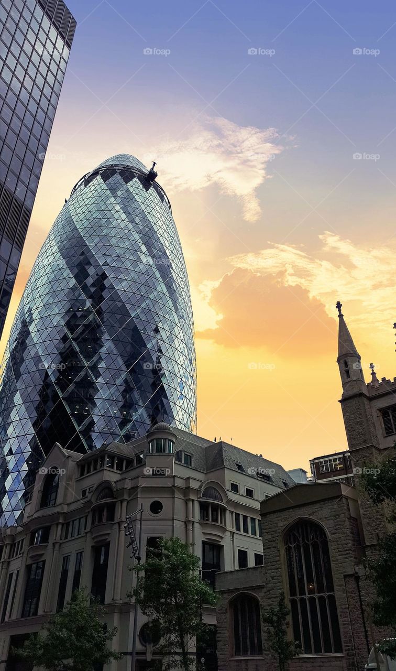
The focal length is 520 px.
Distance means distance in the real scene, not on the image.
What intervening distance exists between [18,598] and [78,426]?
81.9 feet

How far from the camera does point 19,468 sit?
77.0 meters

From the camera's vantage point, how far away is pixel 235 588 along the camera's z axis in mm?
36125

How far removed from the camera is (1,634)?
5750cm

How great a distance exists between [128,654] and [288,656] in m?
20.2

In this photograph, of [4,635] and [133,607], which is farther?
[4,635]

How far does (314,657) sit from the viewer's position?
29.6 metres

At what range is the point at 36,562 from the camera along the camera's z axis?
58.1 meters

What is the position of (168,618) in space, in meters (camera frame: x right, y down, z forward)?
(-1.61, 15.68, 28.78)

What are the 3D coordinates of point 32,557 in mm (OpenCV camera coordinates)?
(-18576, 24856, 58219)

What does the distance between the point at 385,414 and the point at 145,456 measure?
25.3 metres

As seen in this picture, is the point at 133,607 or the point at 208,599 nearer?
the point at 208,599

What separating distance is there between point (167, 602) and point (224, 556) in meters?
22.5

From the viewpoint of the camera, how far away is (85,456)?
201ft

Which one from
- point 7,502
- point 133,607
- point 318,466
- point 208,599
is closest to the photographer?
point 208,599

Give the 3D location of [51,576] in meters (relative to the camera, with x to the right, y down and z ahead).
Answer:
(-15.38, 25.24, 54.38)

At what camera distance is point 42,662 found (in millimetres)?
38812

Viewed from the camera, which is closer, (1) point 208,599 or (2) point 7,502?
(1) point 208,599

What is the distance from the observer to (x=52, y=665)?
3750 centimetres

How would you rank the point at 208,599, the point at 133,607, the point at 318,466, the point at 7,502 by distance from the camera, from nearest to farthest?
the point at 208,599, the point at 133,607, the point at 318,466, the point at 7,502

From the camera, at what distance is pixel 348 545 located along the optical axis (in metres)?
30.7

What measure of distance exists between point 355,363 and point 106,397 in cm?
4805

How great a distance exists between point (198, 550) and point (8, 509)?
38515mm
